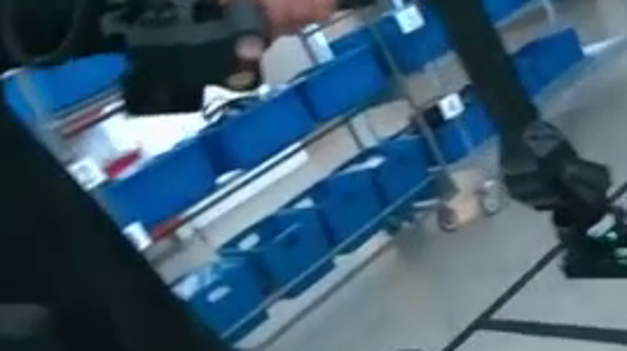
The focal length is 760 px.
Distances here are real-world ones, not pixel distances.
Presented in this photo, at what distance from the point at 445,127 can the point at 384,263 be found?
719mm

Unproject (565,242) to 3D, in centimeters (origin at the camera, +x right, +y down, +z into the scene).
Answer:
(27.0, 7.0, 78.3)

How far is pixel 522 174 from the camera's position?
0.713 meters

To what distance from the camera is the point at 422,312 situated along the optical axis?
2.911 metres

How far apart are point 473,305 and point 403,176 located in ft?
3.237

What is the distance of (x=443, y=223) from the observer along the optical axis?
358.8cm

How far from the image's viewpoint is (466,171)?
3.618 m

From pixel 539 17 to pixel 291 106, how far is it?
5.866 ft

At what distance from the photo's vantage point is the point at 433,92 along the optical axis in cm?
357.7

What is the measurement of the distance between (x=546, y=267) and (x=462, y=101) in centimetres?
111.1

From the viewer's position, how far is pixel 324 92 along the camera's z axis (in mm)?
3389

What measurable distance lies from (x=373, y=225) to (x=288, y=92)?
2.294ft

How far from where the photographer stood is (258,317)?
315.1 centimetres

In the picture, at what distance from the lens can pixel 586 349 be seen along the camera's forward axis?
2.088 meters

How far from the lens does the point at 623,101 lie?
392.1 cm

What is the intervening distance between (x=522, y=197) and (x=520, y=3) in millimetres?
3362

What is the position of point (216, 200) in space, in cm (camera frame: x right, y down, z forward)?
(-37.6, 10.7, 327.9)

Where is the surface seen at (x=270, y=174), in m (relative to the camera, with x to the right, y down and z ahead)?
(-0.172, 0.000, 3.513)
